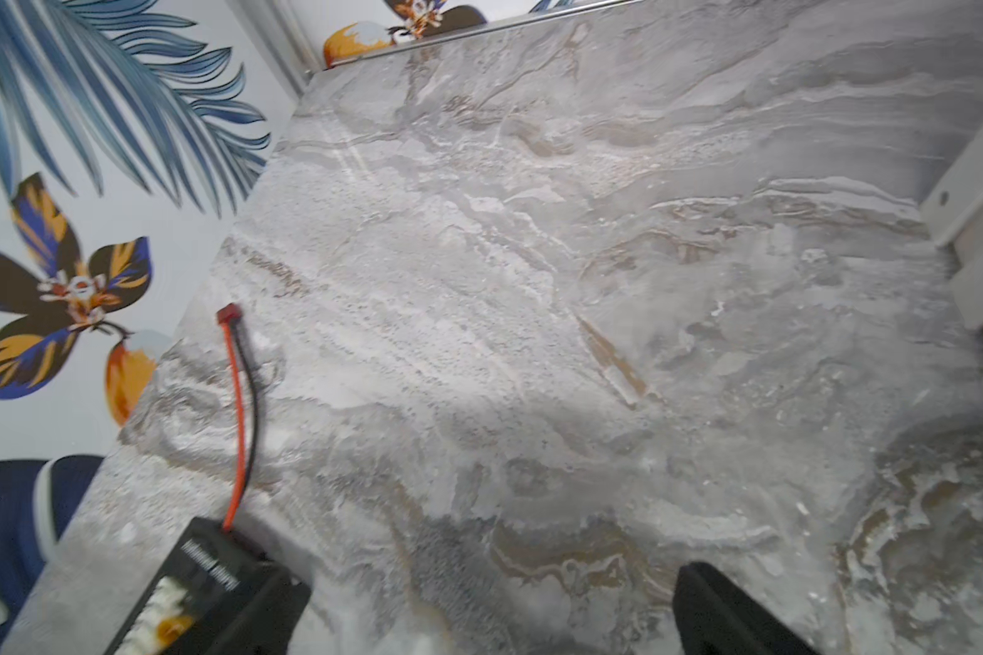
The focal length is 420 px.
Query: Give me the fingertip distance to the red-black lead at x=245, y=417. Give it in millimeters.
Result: Looks like 190 millimeters.
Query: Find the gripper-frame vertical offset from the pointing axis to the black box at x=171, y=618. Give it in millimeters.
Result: You'd move 80 millimeters down.
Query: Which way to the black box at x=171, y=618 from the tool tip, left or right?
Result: I'm going with left.
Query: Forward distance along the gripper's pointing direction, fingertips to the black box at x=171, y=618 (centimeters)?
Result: It's 4.5 centimeters.
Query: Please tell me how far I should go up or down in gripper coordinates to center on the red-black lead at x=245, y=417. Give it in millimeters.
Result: You'd move 47 millimeters down.
